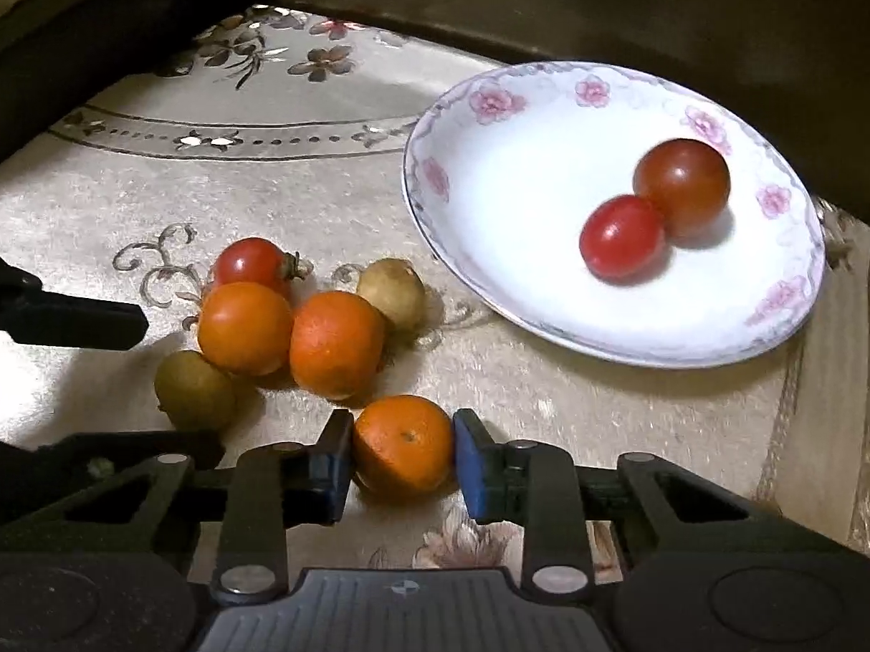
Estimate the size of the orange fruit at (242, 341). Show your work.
Actual span ≈ 2.9 cm
Edge pixels: (237, 373), (252, 282)
Apparent span = √((252 - 237)² + (373 - 282)²) = 92 px
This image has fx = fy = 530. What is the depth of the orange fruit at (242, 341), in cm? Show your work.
Distance from the camera = focal length × actual span / apparent span = 530 × 2.9 / 92 = 16.7 cm
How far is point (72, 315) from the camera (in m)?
0.15
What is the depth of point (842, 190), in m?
0.22
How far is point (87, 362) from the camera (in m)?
0.18
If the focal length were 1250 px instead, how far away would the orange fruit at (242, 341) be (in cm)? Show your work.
Distance from the camera = focal length × actual span / apparent span = 1250 × 2.9 / 92 = 39.4 cm
